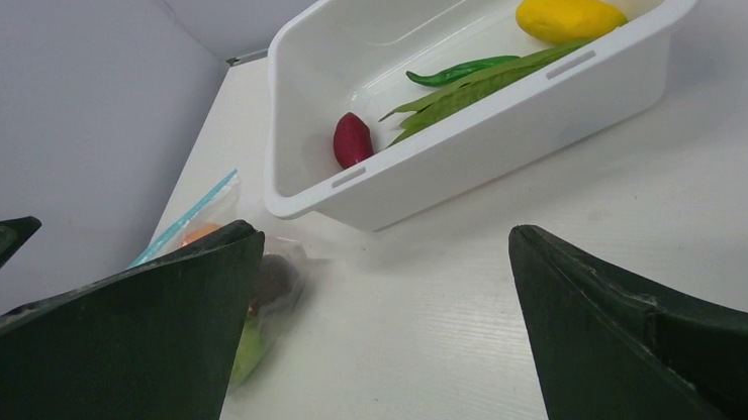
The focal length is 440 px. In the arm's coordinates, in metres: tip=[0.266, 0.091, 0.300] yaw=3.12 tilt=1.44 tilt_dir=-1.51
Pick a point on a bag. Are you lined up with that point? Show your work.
Bag: at (268, 289)
Going straight down, the gripper lands at: (574, 355)
Offset right in the picture ~ -0.343 m
Offset up in the picture ~ 0.100 m
Picture right, in the arm's axes = (cos(yaw), sin(yaw)) = (cos(3.12), sin(3.12)) = (-1.000, 0.022)
Picture up, in the arm's axes = (-sin(yaw), cos(yaw)) = (-0.022, -1.000)
Move = offset right * picture right + offset up * picture up = -0.343 * (-1.000, 0.022) + 0.100 * (-0.022, -1.000) = (0.341, -0.108) m
Goal = tip + move = (0.266, 0.091) + (0.341, -0.108) = (0.607, -0.017) m
Distance to move = sqrt(0.341**2 + (-0.108)**2) = 0.358 m
Lined up (within 0.02 m)? 0.358 >= 0.02, so no
